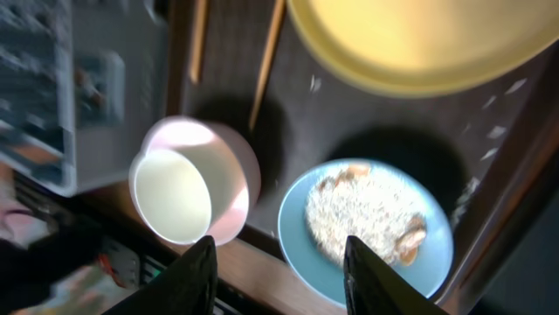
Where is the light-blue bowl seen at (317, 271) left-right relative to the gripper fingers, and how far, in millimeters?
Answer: 34 millimeters right.
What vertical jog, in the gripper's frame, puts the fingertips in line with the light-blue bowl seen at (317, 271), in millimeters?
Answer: 120 millimeters down.
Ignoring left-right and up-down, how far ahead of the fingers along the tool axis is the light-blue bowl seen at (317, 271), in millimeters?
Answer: 109 millimeters.
